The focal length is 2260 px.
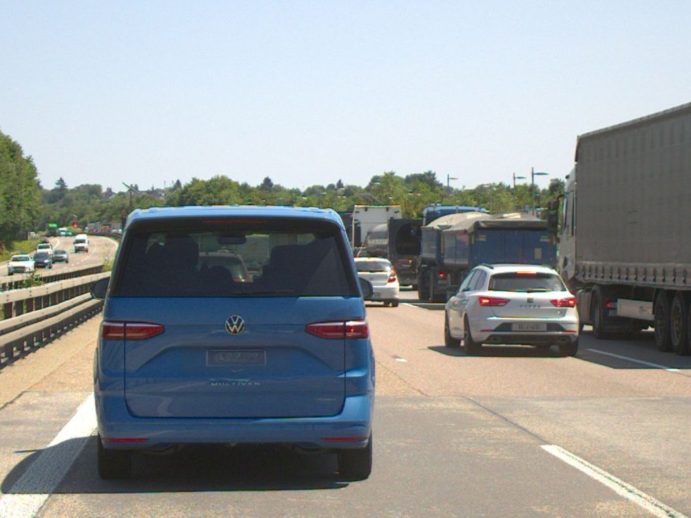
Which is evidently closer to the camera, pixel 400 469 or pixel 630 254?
pixel 400 469

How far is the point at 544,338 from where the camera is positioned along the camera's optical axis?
113 ft

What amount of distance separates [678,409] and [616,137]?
21140 millimetres

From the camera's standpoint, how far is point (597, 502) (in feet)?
46.3

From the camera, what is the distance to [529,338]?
34623mm

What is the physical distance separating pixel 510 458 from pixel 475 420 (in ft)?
12.6

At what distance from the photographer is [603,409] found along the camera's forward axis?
22.6 m

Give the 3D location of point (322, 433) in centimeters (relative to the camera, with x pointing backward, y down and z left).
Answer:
(-1430, 110, 15)

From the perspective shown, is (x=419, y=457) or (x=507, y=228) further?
(x=507, y=228)

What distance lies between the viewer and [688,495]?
14452 millimetres

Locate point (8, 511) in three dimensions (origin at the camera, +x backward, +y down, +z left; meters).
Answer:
(-13.62, 1.52, 2.04)

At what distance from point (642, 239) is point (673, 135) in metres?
2.96

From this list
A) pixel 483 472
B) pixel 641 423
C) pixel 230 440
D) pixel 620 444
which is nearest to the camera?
pixel 230 440

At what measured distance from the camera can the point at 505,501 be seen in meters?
14.1

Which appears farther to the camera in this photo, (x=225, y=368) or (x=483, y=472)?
(x=483, y=472)

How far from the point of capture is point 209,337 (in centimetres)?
1434

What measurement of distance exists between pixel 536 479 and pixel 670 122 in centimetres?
2327

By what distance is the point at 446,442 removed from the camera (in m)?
18.4

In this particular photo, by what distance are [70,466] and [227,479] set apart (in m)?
1.56

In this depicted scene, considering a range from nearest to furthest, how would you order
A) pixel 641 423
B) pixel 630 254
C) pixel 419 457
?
pixel 419 457
pixel 641 423
pixel 630 254

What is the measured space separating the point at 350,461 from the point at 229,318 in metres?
1.39

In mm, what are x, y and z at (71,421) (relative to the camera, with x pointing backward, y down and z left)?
(-20496, 1472, 2499)

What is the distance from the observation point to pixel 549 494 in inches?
570
